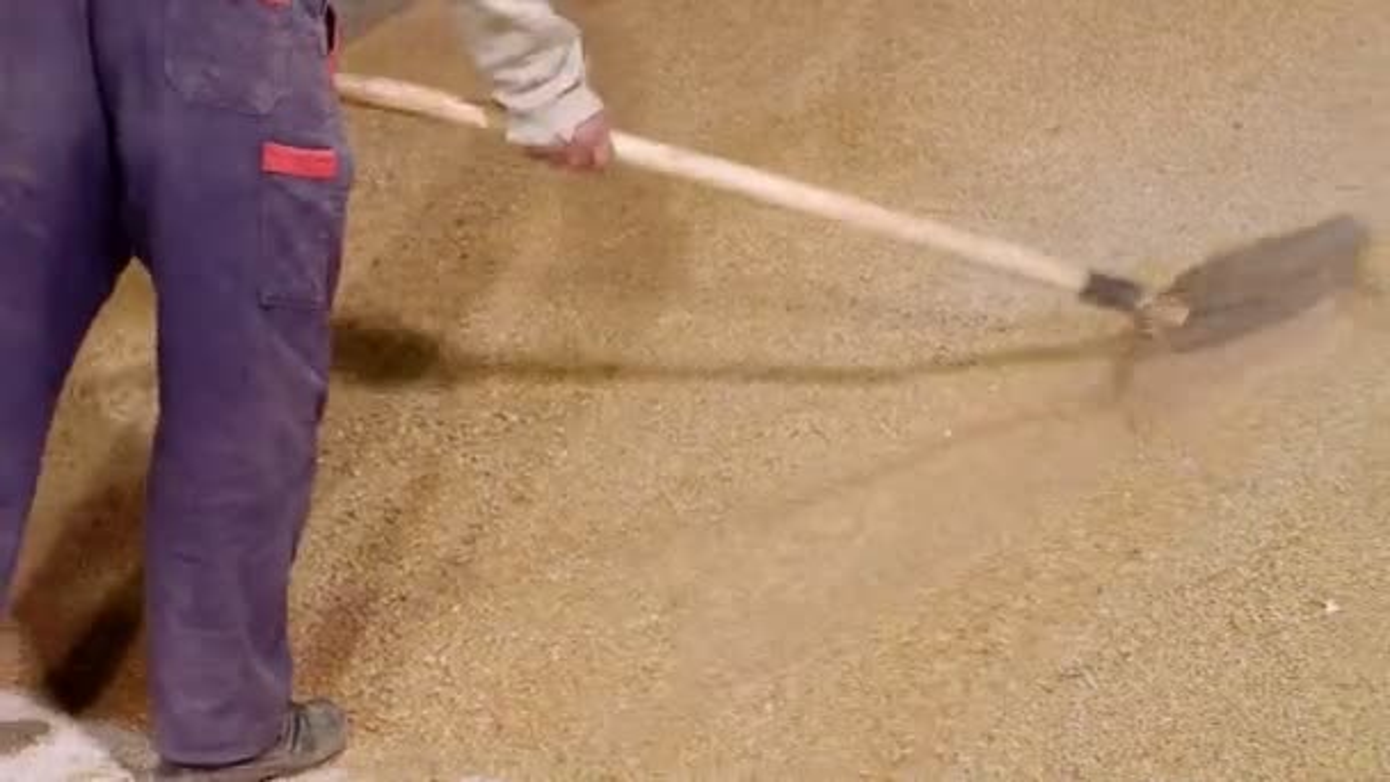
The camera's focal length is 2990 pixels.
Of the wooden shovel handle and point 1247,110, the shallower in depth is the wooden shovel handle.
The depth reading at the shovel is 4.25 m.
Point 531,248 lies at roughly 4.66 m from the camera.
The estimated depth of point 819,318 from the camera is 4.45 m.
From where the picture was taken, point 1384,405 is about 4.19 m away.
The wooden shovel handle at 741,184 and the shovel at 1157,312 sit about 0.66 m from each other.
